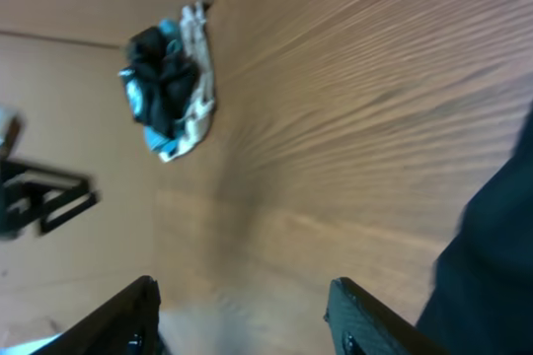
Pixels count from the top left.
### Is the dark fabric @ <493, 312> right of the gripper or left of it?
right

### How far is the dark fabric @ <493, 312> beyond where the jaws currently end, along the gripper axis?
7.8 cm

